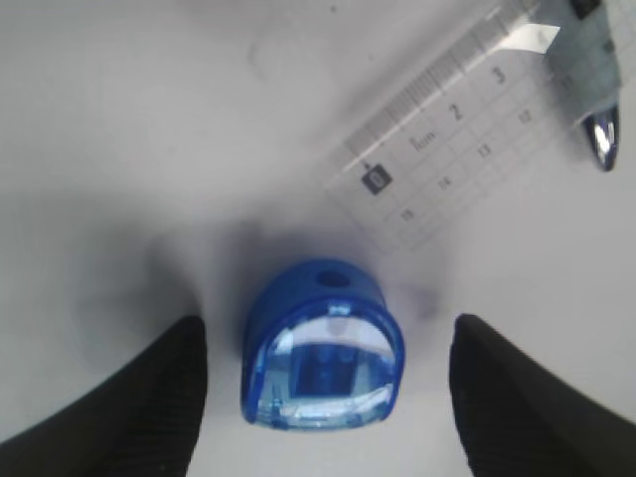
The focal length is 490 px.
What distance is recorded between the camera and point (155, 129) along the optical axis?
0.097 meters

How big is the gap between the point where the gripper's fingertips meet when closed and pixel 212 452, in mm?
44

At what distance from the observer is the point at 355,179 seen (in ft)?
0.349

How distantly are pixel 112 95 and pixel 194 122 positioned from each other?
0.051 feet

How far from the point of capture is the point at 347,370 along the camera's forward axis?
0.356 feet

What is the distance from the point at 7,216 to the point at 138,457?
0.055 m

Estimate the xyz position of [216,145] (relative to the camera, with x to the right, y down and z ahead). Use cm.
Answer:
(-2.1, -1.6, 10.0)

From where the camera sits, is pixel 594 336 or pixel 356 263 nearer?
pixel 356 263

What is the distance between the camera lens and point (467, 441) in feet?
0.353

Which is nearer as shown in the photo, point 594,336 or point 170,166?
point 170,166

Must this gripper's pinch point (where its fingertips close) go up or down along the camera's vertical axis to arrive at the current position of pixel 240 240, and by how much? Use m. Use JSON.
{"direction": "up", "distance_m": 0.028}

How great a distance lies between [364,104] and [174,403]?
2.81 inches

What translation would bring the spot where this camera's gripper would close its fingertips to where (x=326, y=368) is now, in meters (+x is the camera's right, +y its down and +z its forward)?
(0.000, 0.000, -0.013)

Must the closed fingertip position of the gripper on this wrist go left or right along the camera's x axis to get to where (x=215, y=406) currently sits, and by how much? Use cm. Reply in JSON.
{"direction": "left", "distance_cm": 2.9}

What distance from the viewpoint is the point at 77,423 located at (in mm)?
74

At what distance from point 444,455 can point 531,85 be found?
10.8cm

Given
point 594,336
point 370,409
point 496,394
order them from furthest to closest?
point 594,336, point 370,409, point 496,394

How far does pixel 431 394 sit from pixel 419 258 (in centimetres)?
4.3

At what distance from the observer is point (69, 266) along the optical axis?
0.105 meters

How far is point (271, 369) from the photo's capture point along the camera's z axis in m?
0.106

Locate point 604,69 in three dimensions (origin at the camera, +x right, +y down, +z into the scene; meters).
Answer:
(0.057, -0.031, 0.099)

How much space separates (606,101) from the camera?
0.335 ft

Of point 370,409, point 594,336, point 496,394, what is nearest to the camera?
point 496,394

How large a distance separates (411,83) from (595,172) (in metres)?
0.052

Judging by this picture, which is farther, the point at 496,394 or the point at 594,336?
the point at 594,336

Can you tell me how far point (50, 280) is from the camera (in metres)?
0.106

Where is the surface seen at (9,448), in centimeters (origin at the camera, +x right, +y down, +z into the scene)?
(-4.2, 3.1, 6.7)
